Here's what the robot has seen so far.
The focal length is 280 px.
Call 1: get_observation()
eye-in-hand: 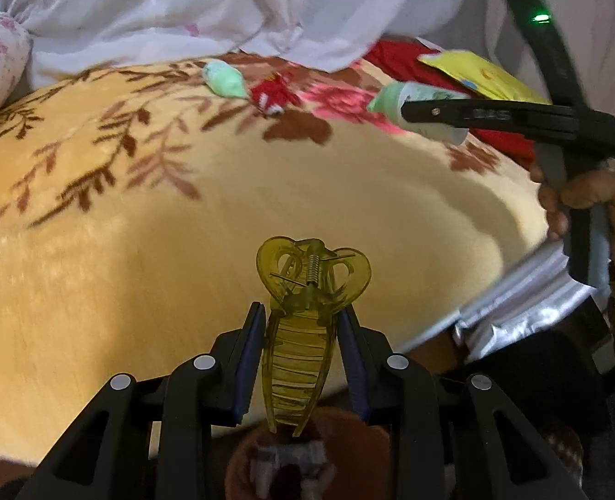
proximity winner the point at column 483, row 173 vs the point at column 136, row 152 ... point at column 136, row 152
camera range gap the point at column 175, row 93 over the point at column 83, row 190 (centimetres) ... 14.7
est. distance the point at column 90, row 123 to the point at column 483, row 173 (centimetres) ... 51.9
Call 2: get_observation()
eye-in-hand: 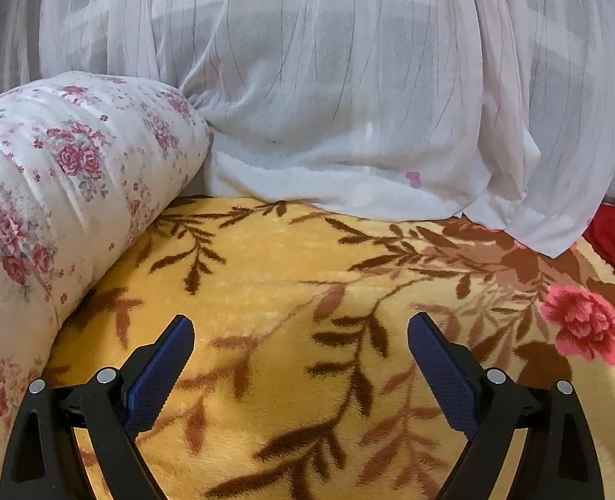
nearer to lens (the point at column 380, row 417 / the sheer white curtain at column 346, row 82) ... point at column 380, row 417
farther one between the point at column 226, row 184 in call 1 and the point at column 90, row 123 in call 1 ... point at column 90, row 123 in call 1
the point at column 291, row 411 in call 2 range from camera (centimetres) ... 19.4
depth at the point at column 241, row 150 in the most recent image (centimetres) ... 51.7
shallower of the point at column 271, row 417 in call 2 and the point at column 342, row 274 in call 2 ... point at column 271, row 417 in call 2
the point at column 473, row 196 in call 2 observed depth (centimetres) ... 45.5
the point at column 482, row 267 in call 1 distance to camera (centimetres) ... 20.9
